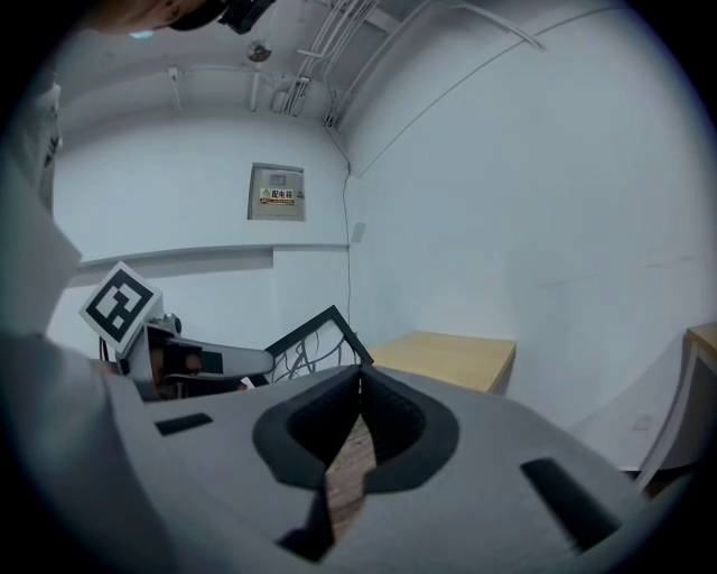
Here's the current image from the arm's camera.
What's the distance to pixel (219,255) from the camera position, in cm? 106.7 centimetres, roughly.
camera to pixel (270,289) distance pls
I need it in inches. I'd estimate 48.8 inches.
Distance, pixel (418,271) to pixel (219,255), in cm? Roughly 145.0 centimetres in a straight line.
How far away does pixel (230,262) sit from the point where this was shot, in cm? Its depth is about 110.7 centimetres.
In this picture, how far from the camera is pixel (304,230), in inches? Its depth is about 50.7 inches.
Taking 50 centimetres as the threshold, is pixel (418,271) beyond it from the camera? Yep.
